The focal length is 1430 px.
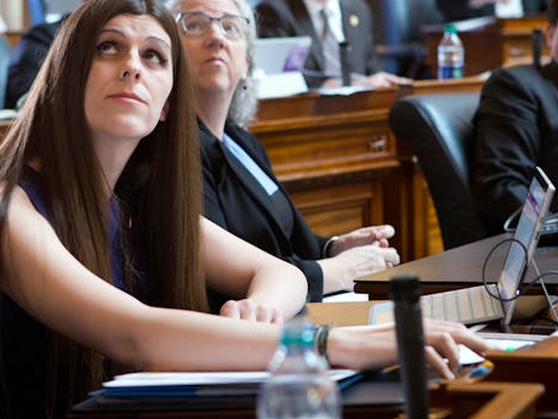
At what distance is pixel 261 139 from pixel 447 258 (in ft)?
5.80

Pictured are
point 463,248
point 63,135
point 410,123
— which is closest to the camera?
point 63,135

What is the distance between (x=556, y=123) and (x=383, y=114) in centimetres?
123

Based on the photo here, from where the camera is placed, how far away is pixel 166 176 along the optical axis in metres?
2.44

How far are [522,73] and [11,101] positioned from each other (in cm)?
181

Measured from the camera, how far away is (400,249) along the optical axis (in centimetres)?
495

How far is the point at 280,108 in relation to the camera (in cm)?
459

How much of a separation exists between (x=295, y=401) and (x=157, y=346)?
0.70 metres

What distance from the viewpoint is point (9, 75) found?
4.76 meters

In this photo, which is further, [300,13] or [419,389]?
[300,13]

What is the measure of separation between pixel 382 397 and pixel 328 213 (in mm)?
3020

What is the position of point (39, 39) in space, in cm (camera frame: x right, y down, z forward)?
(-80, -57, 479)

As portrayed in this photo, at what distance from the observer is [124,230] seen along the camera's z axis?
240 centimetres

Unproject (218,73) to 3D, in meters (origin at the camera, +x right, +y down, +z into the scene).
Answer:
(-0.14, -0.31, 3.26)

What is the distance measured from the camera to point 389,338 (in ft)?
6.18

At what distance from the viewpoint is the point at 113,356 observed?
2.01 m

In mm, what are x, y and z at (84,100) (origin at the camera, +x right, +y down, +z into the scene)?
(-314, -176, 2302)

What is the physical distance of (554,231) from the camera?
295 centimetres

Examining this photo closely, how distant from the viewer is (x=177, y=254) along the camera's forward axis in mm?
2396

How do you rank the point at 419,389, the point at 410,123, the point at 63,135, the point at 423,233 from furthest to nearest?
the point at 423,233 → the point at 410,123 → the point at 63,135 → the point at 419,389

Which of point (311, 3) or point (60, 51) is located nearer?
point (60, 51)

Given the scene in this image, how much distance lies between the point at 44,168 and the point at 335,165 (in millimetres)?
2607

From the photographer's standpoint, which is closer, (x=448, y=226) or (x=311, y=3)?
(x=448, y=226)
